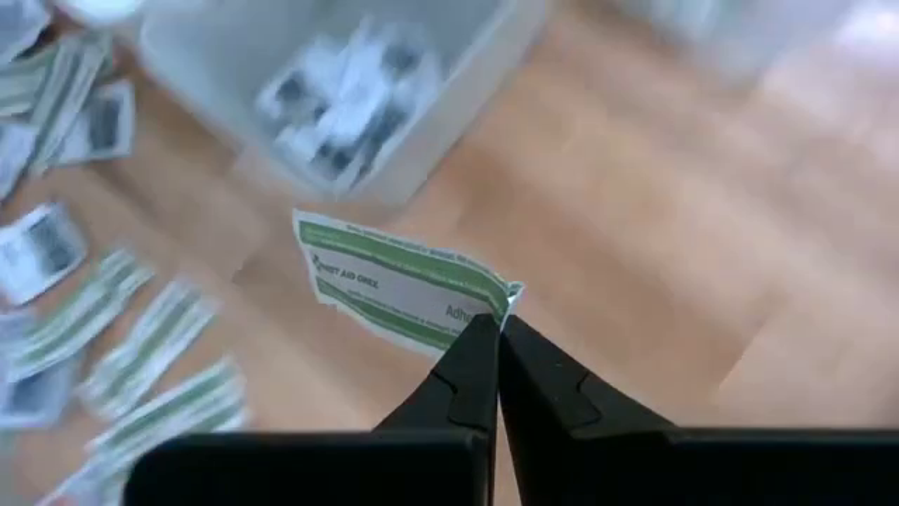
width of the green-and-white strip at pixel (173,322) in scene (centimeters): 3.1
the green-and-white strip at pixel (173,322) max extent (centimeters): 9.0
